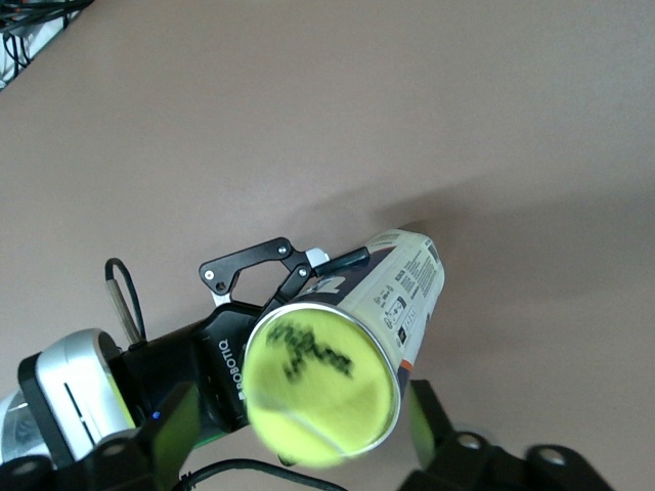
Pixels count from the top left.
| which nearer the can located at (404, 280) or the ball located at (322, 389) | ball |
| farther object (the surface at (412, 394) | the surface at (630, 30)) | surface at (630, 30) |
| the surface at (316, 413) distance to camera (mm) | 143 |
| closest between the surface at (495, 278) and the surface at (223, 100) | surface at (495, 278) |
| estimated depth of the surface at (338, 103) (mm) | 358 |
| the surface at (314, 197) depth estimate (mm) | 390 |
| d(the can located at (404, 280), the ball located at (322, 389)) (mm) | 79 |
